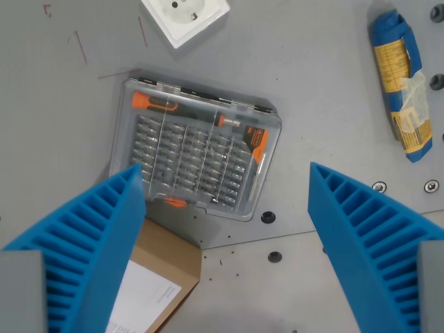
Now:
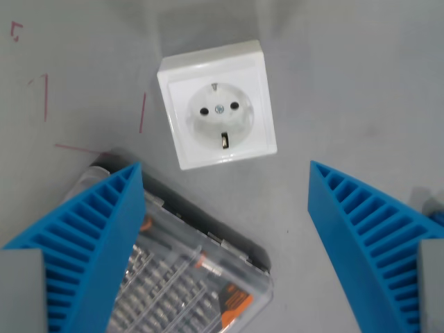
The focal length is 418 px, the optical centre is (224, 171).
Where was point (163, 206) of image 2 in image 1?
[181, 90]
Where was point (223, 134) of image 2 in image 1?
[192, 14]
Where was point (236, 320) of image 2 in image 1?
[264, 153]
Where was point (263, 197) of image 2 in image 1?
[248, 58]
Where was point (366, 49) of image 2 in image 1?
out of view
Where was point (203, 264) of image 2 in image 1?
[224, 120]
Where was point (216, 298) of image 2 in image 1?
[244, 143]
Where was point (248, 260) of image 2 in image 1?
[255, 108]
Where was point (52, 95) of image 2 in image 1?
[83, 43]
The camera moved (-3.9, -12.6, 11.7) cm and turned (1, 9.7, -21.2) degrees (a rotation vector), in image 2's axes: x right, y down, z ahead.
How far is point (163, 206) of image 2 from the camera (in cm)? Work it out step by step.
Same point in image 1: (181, 90)
Lens distortion: small
With the camera's turn undone = (181, 90) rotated by (-1, -9.7, 21.2) degrees = (142, 72)
Shift in y = 72 - 206 = -134 px
Pixels from centre = 72 - 171 = -99 px
Depth = (focal length * move down - pixels from centre * move ahead) / shift = (418 * (-12.6) - (-99) * 11.7) / (-134) = (-5266.8 - (-1158.3)) / (-134) = -4108.5 / (-134) = 30.7 cm
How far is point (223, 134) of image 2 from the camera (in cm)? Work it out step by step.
Same point in image 1: (192, 14)
Lens distortion: small
With the camera's turn undone = (192, 14) rotated by (-1, -9.7, 21.2) degrees = (180, 6)
Shift in y = 6 - 134 = -128 px
Pixels from centre = 6 - 171 = -165 px
Depth = (focal length * move down - pixels from centre * move ahead) / shift = (418 * (-12.6) - (-165) * 11.7) / (-128) = (-5266.8 - (-1930.5)) / (-128) = -3336.3 / (-128) = 26.1 cm
